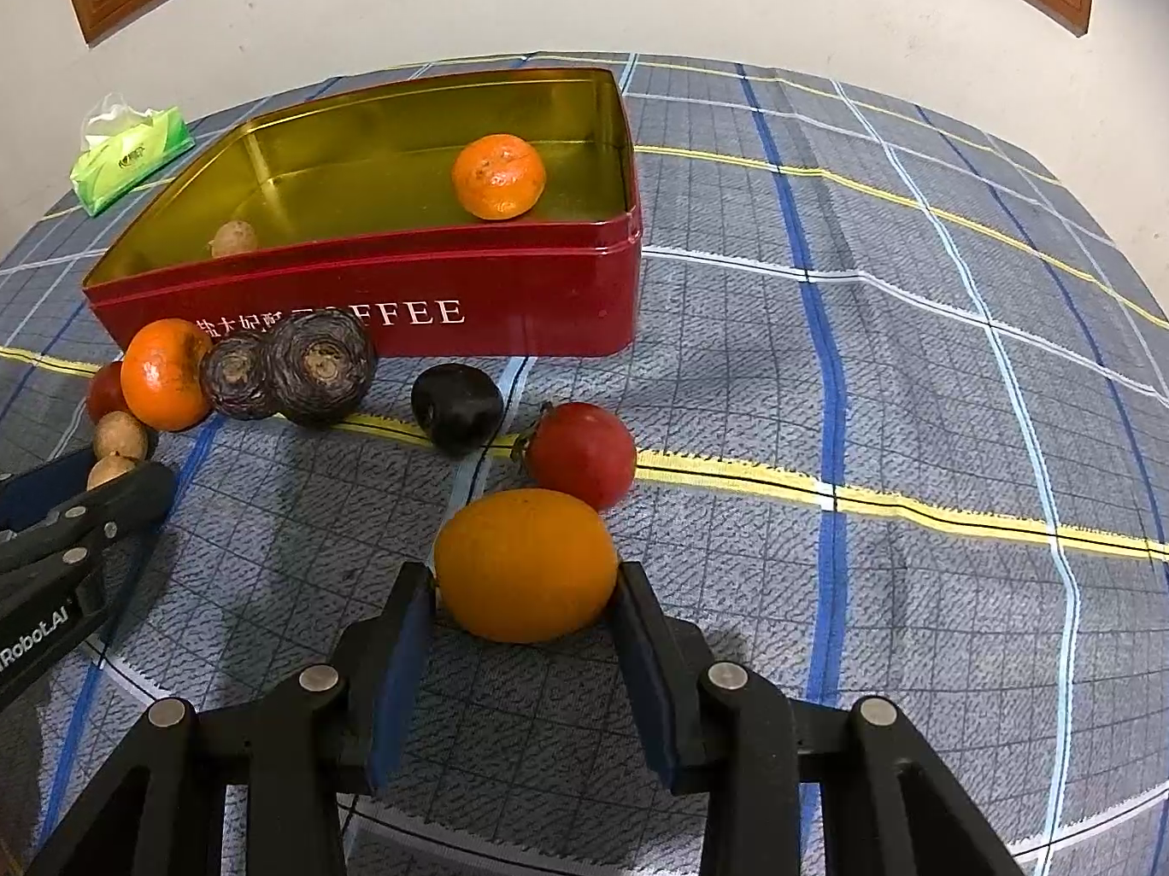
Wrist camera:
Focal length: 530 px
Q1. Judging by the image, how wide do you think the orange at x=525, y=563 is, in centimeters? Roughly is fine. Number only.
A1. 4

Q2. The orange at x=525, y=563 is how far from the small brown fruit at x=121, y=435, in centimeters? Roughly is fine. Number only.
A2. 16

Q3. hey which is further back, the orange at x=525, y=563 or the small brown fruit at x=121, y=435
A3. small brown fruit

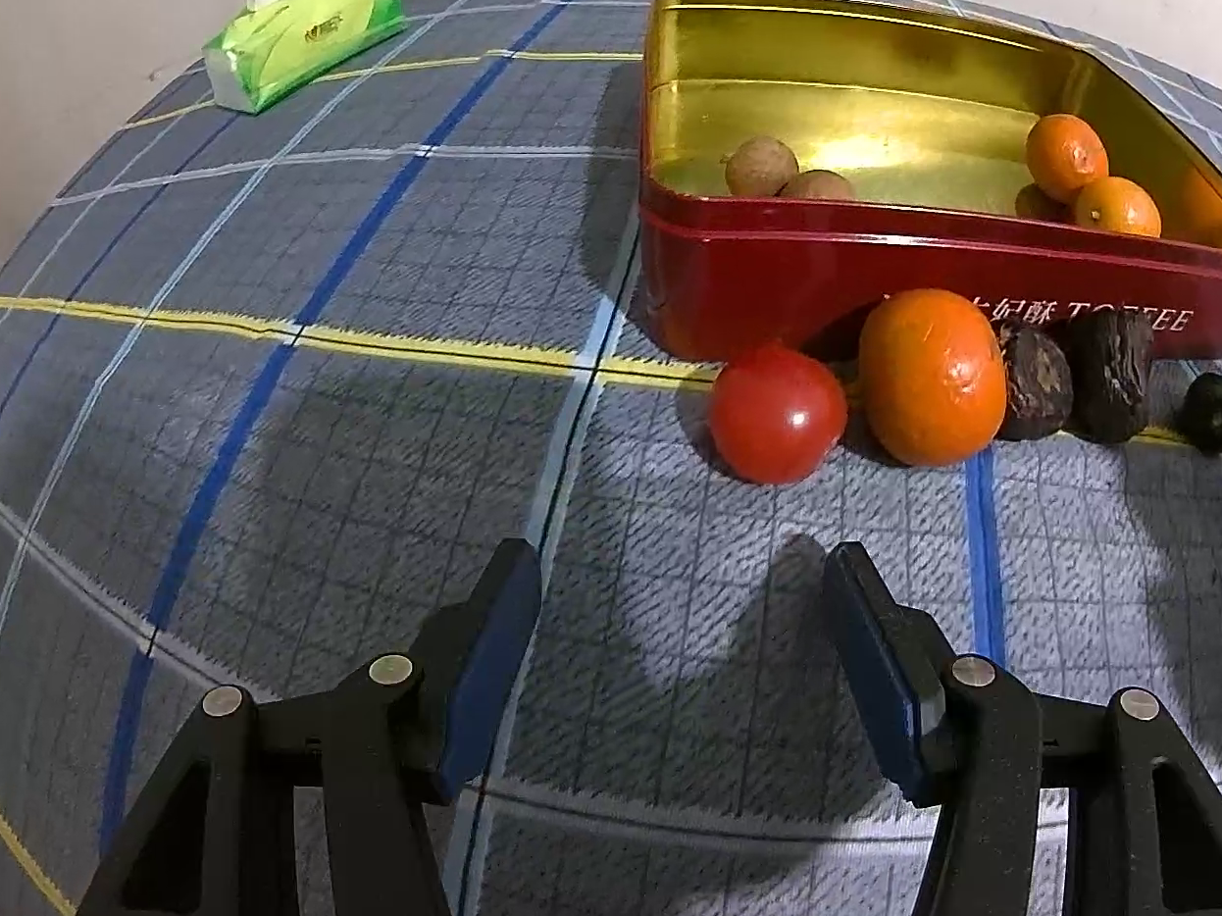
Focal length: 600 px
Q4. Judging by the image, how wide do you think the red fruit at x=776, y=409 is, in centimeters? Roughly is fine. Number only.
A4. 3

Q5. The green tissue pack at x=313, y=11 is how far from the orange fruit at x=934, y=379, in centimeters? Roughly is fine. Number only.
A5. 42

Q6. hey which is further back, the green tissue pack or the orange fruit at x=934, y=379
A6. green tissue pack

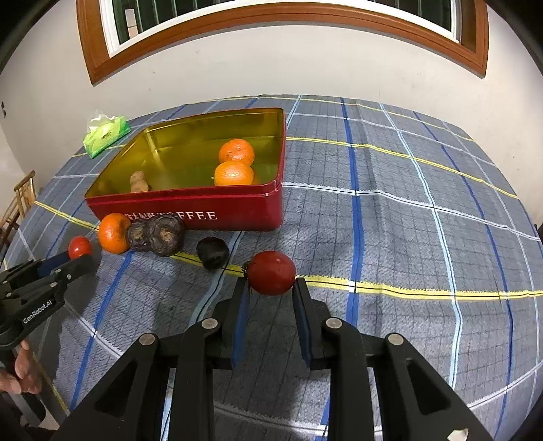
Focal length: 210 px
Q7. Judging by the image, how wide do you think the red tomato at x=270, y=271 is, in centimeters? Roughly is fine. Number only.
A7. 3

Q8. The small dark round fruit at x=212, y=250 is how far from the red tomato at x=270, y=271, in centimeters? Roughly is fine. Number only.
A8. 6

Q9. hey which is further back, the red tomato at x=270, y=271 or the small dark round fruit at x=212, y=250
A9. small dark round fruit

